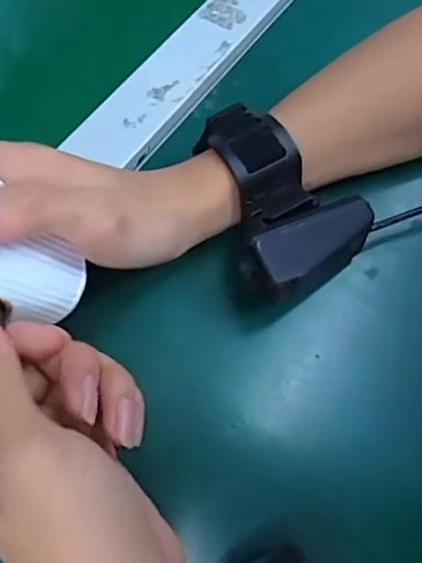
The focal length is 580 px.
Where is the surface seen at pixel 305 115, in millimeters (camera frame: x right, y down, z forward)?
(46, -85, 289)

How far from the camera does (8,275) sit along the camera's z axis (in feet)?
0.71

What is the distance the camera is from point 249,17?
1.206ft

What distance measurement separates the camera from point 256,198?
28.1 centimetres

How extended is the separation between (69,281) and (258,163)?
4.10 inches

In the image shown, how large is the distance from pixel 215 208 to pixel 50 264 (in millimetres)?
83

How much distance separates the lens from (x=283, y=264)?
0.27m

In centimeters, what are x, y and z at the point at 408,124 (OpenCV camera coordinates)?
(10.0, -8.4, 30.8)

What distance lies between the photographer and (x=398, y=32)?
0.31 meters

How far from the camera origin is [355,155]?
0.31m

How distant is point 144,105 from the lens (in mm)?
334

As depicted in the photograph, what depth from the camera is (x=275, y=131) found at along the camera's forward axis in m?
0.28

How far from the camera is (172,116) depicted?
336 mm

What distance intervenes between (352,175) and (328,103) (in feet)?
0.15

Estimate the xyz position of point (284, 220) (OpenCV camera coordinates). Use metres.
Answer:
(0.033, -0.031, 0.276)

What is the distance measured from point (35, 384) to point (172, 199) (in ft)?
0.32
